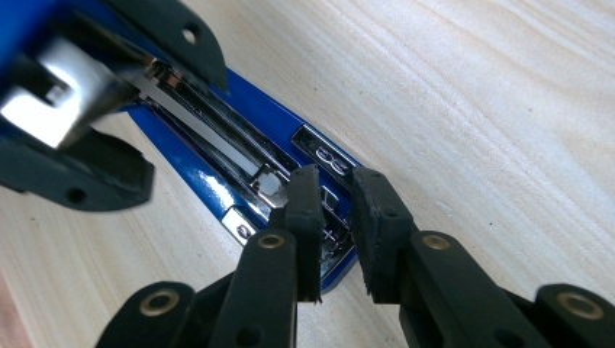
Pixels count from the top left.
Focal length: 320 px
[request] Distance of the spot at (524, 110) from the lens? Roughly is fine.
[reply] 0.12 m
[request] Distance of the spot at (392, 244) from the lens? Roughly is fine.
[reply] 0.06 m
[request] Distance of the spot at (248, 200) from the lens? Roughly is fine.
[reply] 0.13 m
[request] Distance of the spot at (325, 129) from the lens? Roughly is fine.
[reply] 0.14 m
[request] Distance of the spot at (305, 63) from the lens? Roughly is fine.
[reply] 0.15 m
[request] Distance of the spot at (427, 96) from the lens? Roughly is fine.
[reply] 0.13 m
